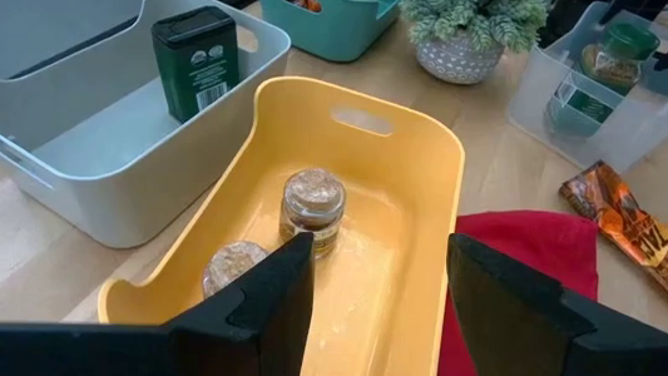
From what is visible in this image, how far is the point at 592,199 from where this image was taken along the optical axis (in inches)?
13.06

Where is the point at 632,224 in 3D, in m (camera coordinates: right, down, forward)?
(0.244, 0.030, 0.330)

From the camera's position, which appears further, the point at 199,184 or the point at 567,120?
the point at 567,120

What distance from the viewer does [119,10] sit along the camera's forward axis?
1994mm

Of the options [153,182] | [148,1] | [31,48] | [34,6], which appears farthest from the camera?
[34,6]

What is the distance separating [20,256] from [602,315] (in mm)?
309

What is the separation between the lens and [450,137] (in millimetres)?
264

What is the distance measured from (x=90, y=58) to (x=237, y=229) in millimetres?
183

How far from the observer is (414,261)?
265mm

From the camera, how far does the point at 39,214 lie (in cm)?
27.5

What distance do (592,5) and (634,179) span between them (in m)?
0.214

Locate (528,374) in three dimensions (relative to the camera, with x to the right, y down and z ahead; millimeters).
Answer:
(33, 31, 68)

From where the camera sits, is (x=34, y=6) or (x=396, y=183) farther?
(x=34, y=6)

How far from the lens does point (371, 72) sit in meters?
0.440

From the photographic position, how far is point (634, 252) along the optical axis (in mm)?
318

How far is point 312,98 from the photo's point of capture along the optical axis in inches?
11.29

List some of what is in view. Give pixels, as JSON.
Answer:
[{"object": "yellow tub", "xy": [429, 203]}]

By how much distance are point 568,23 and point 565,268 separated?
1.220 ft
